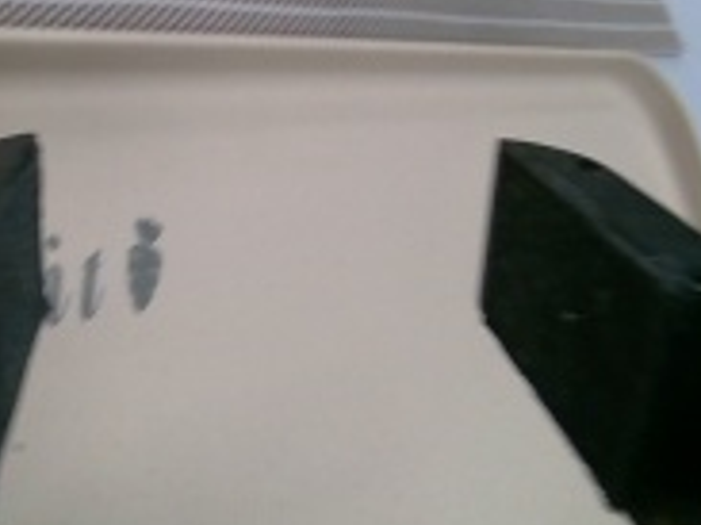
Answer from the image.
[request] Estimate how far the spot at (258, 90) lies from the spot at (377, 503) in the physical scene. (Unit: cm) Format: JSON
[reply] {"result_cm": 10.0}
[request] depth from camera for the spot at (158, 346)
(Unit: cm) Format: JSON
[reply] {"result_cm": 16.4}
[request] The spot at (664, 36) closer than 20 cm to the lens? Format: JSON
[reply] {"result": false}
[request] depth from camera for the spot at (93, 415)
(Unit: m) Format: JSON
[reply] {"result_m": 0.150}
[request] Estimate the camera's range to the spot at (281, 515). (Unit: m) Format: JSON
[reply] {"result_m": 0.177}
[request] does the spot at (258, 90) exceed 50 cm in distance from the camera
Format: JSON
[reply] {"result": false}
